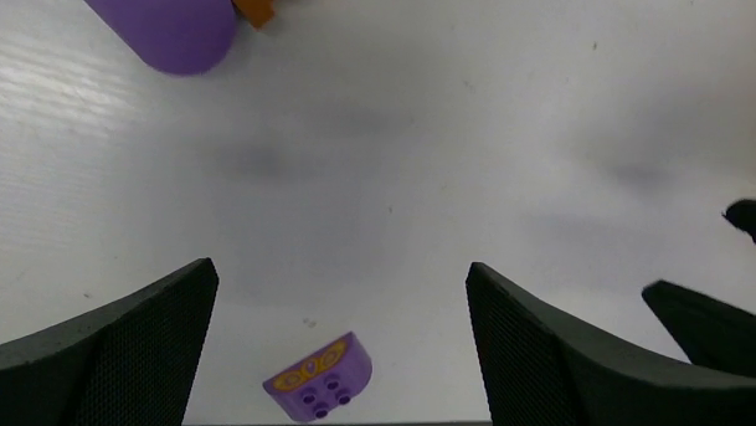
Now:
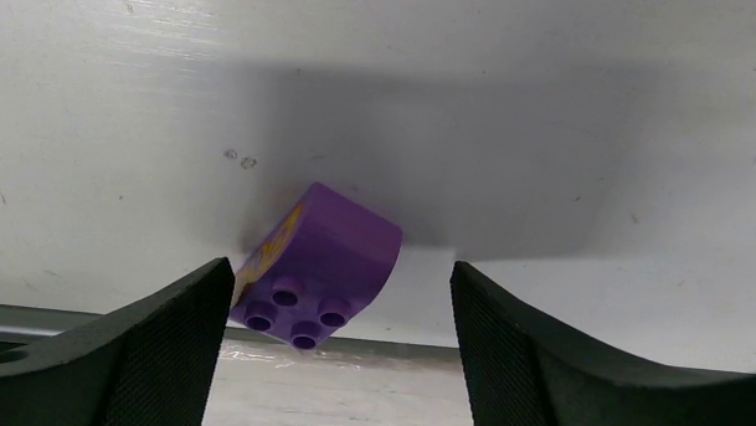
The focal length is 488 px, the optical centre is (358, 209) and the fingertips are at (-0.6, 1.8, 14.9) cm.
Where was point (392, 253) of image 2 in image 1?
[372, 363]
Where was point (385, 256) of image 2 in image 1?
[370, 365]
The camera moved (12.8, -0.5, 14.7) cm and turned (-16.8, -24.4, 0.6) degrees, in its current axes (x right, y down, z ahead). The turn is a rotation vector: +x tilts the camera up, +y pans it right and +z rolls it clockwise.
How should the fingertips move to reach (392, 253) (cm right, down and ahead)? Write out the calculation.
Same point in image 1: (372, 363)
Lens distortion: small
Corrected for the turn = (372, 363) rotated by (16.8, 24.4, -0.6) degrees = (592, 220)
Parallax in x = 592 - 392 = 200 px
Pixels from centre = 592 - 358 = 234 px
Depth = (focal length × move right - pixels from centre × move ahead) / parallax = (488 × 12.8 - 234 × 14.7) / 200 = (6246.4 - 3439.8) / 200 = 2806.6 / 200 = 14.0 cm
Right of the camera = (x - centre x) × depth / focal length = (392 - 358) × 14.0 / 488 = 1.0 cm
Down from the camera = (y - centre y) × depth / focal length = (253 - 209) × 14.0 / 488 = 1.3 cm
Offset = (right, down, depth) - fingertips = (1.0, 1.3, 14.0) - (-0.6, 1.8, 14.9) = (1.6, -0.5, -0.9) cm
Between the fingers? yes
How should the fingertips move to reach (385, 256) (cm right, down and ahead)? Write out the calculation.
Same point in image 1: (370, 365)
Lens distortion: small
Corrected for the turn = (370, 365) rotated by (16.8, 24.4, -0.6) degrees = (590, 222)
Parallax in x = 590 - 385 = 205 px
Pixels from centre = 590 - 358 = 232 px
Depth = (focal length × move right - pixels from centre × move ahead) / parallax = (488 × 12.8 - 232 × 14.7) / 205 = (6246.4 - 3410.4) / 205 = 2836 / 205 = 13.8 cm
Right of the camera = (x - centre x) × depth / focal length = (385 - 358) × 13.8 / 488 = 0.8 cm
Down from the camera = (y - centre y) × depth / focal length = (256 - 209) × 13.8 / 488 = 1.3 cm
Offset = (right, down, depth) - fingertips = (0.8, 1.3, 13.8) - (-0.6, 1.8, 14.9) = (1.4, -0.5, -1.1) cm
Between the fingers? maybe
